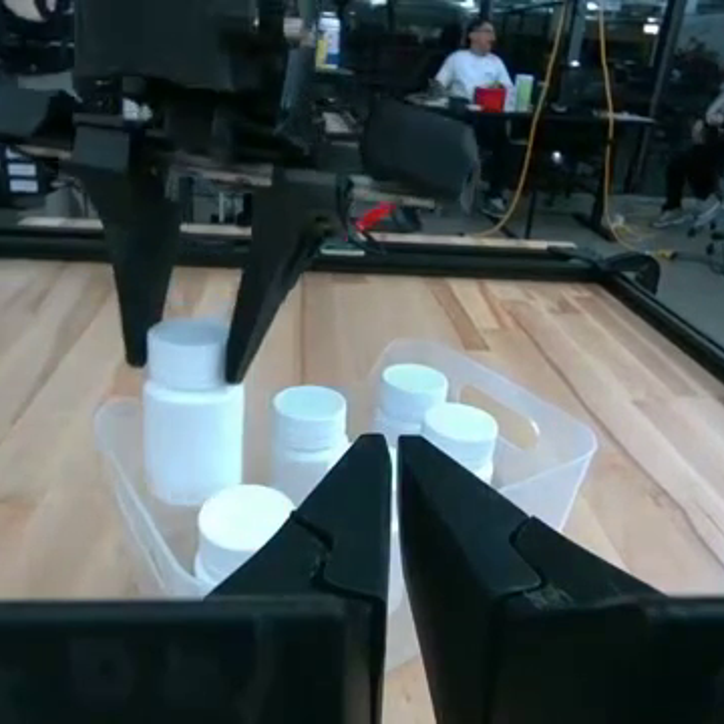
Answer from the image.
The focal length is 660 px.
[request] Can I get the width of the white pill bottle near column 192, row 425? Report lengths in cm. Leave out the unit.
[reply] 3.9
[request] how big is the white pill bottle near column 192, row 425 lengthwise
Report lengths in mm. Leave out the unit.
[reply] 76
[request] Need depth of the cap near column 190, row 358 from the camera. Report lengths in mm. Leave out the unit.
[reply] 247
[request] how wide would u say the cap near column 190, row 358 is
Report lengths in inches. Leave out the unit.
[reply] 1.1
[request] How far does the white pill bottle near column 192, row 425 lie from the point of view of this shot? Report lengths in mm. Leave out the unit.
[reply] 254
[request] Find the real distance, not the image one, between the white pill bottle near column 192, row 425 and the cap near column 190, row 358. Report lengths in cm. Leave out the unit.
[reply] 2.7
